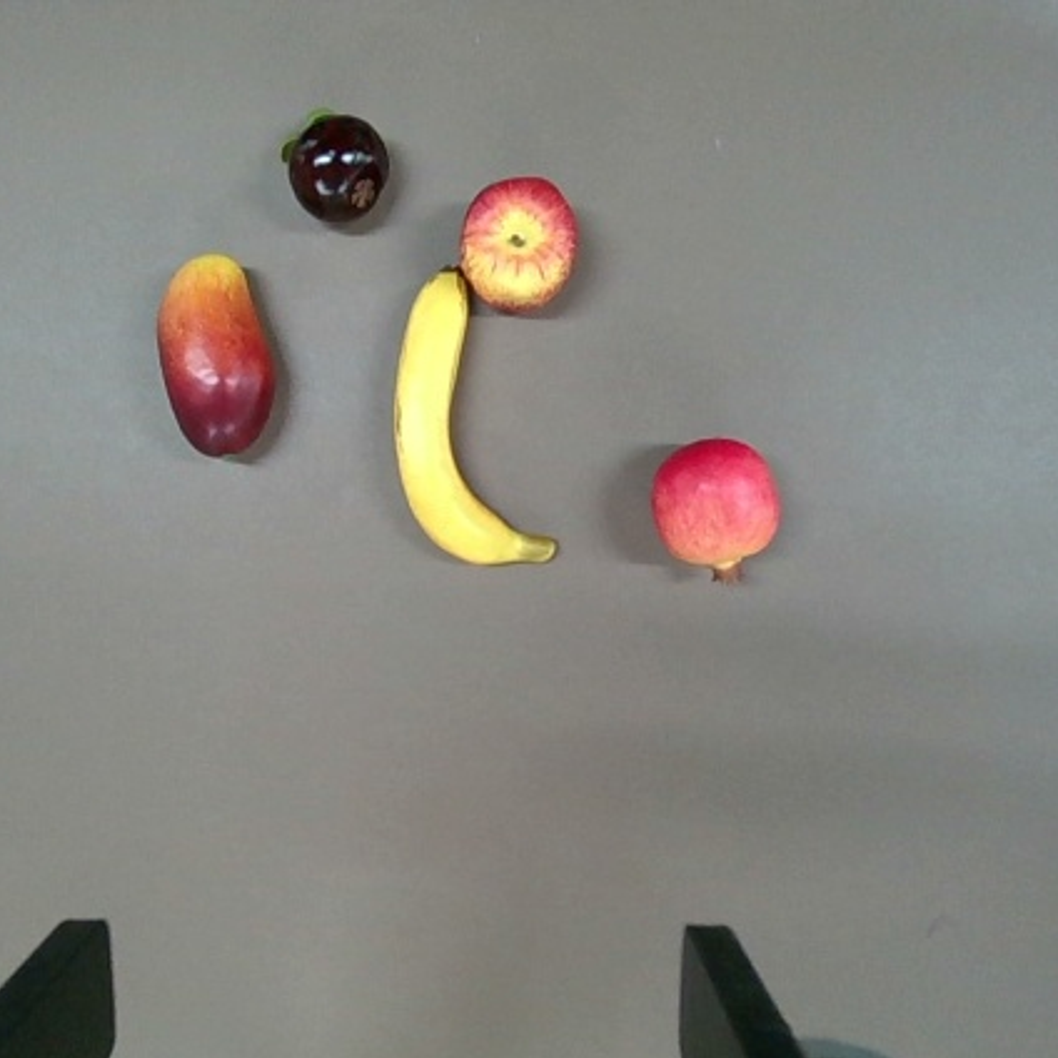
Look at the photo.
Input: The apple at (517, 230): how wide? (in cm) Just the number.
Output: 6.5
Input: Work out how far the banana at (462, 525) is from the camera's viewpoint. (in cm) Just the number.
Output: 60.6
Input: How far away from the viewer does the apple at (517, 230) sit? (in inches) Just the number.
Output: 21.8
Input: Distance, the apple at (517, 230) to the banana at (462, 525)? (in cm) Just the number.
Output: 17.6
